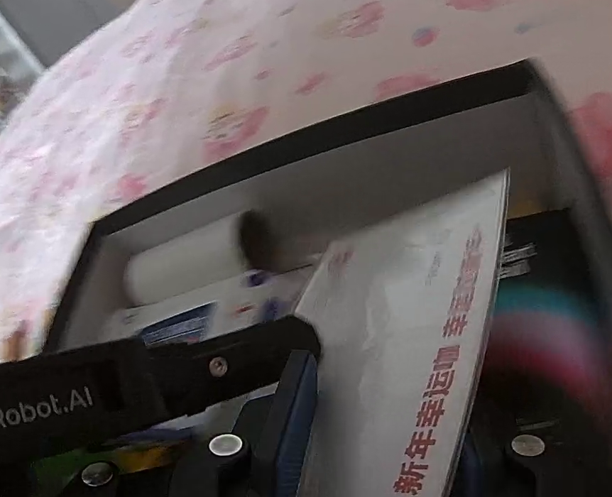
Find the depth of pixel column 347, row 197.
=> 23.0 cm
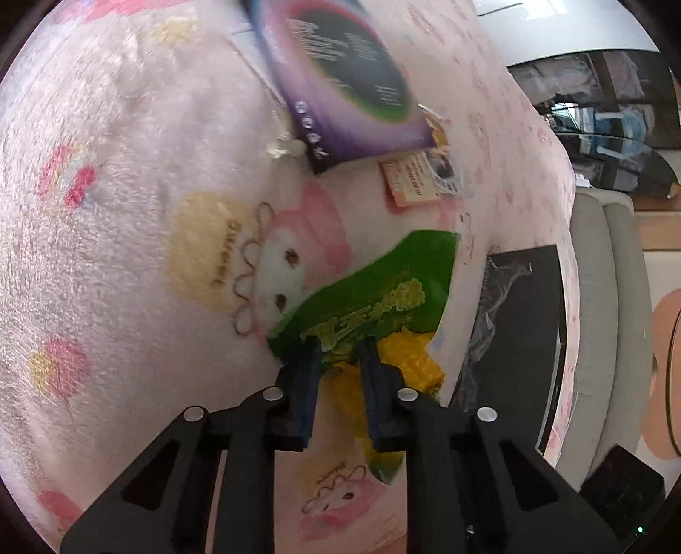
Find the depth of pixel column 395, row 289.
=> 12.0 cm
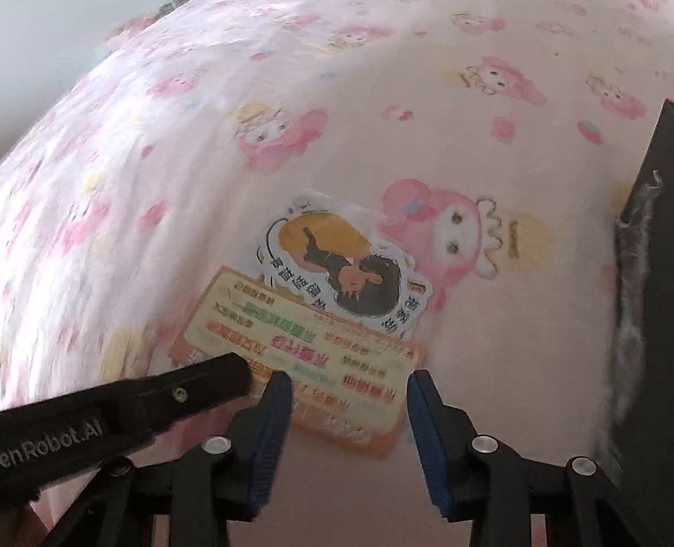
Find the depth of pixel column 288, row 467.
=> 13.4 cm
